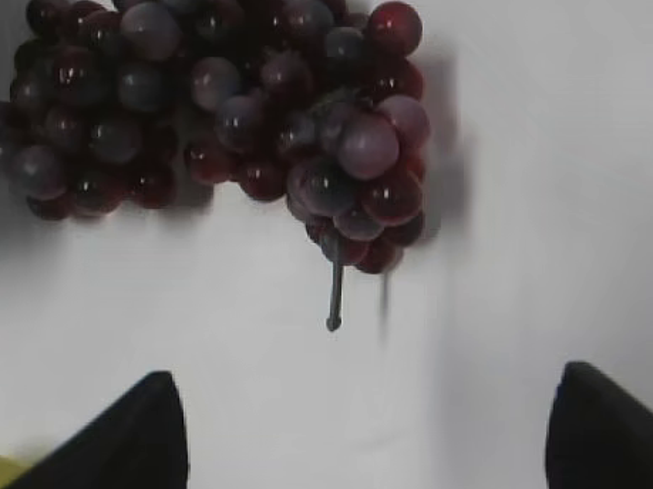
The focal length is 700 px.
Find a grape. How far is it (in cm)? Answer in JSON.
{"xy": [211, 101], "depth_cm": 22.9}
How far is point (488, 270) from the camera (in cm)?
27.2
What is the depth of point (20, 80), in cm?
23.8
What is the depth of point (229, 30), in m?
0.23
